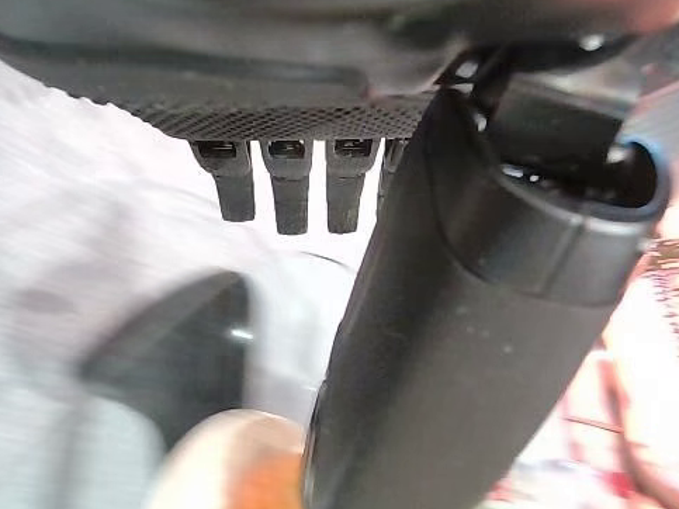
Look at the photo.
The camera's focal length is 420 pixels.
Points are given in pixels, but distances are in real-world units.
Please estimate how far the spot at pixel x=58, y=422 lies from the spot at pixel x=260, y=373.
0.181 meters
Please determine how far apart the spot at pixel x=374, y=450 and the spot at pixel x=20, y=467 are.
0.275 meters
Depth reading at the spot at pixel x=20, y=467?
0.243 meters
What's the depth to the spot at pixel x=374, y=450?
0.079 meters
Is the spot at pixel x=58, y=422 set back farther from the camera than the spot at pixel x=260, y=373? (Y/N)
N
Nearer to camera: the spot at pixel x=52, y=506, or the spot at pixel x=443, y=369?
the spot at pixel x=443, y=369
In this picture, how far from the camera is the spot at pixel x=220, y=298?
0.398 meters
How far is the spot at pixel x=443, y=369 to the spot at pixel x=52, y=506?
0.300 meters
